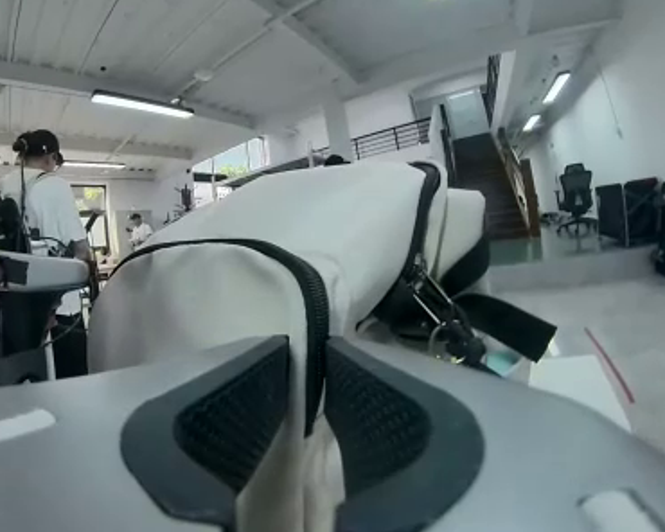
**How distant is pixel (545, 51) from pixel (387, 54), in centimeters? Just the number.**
225.0

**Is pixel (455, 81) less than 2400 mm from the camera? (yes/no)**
No.

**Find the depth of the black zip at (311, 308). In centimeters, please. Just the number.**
11.2

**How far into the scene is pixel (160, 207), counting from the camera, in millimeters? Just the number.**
4794

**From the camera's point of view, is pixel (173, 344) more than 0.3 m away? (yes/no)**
No.

